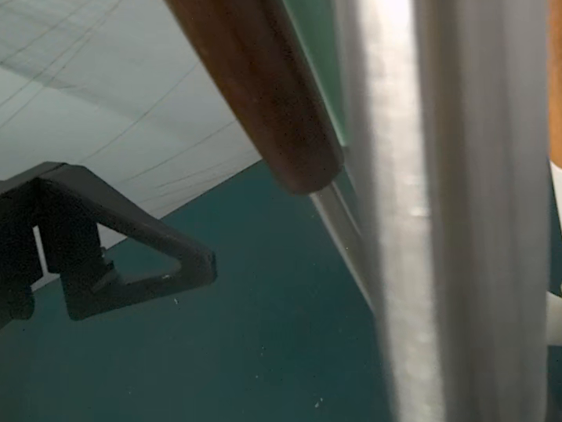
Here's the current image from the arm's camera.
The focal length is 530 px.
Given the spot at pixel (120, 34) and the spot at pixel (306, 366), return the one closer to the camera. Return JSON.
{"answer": "spot at pixel (306, 366)"}
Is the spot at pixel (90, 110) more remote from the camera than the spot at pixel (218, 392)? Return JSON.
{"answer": true}
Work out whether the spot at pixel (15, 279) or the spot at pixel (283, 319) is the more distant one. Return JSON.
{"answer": "spot at pixel (283, 319)"}
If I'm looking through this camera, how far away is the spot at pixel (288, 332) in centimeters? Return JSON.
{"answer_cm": 54}
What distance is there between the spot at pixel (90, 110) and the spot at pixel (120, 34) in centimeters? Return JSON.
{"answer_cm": 9}
